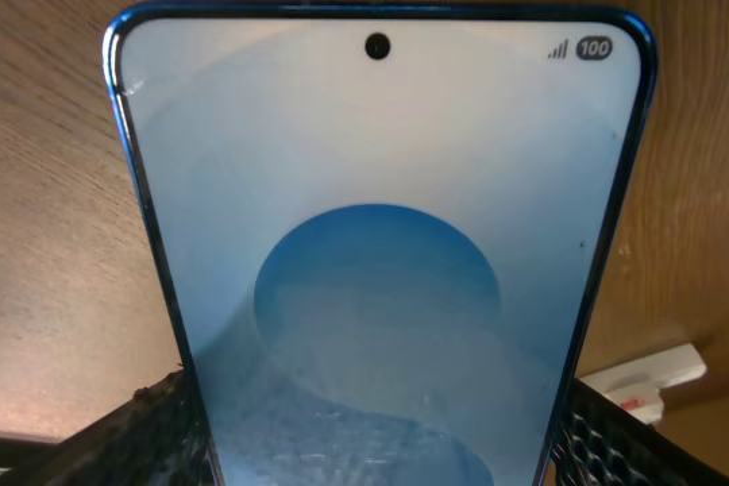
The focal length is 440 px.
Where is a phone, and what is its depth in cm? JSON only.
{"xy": [381, 147], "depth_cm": 6.8}
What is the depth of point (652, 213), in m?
0.250
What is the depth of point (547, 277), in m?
0.077
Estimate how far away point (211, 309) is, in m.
0.080
